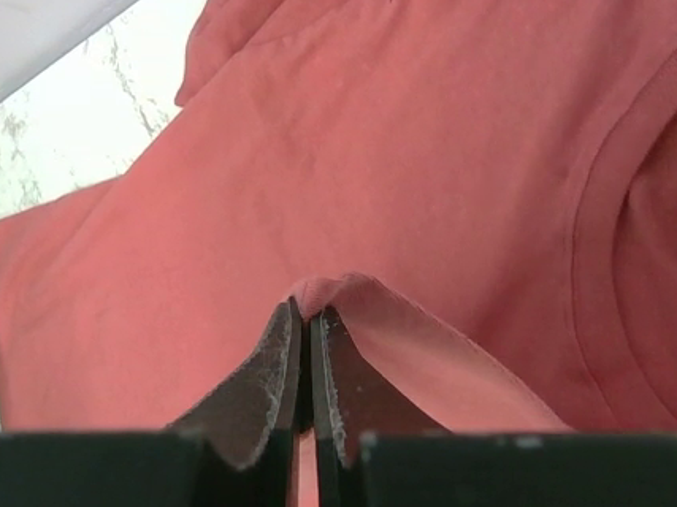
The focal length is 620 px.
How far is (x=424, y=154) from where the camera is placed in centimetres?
32.1

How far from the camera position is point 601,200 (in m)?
0.27

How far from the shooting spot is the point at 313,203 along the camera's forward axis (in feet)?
1.19

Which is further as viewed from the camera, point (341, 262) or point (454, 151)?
point (341, 262)

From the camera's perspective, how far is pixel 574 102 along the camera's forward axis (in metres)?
0.28

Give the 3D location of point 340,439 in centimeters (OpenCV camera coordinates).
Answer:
(0.0, 2.2, 7.4)

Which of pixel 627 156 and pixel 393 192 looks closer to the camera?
pixel 627 156

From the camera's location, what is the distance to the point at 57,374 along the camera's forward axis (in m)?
0.53

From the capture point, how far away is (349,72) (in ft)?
1.12

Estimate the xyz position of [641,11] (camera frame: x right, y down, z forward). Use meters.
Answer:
(0.127, -0.102, 0.260)

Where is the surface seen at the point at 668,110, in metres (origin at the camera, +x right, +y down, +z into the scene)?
(0.135, -0.059, 0.255)

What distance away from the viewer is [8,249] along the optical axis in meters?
0.57

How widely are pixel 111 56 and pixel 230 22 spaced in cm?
13.1

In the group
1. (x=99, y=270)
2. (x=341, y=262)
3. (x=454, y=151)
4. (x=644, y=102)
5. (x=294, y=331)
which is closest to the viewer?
(x=294, y=331)

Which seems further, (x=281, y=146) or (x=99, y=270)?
(x=99, y=270)

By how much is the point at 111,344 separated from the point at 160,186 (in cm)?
14.3

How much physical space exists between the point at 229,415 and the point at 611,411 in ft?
0.79

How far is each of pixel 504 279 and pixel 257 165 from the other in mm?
164

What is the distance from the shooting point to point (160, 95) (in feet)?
1.43

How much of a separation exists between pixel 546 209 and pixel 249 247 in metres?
0.18

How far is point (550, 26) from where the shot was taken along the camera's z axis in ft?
0.92

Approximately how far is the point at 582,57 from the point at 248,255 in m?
0.22

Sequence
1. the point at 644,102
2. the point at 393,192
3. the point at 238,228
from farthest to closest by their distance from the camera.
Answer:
the point at 238,228, the point at 393,192, the point at 644,102
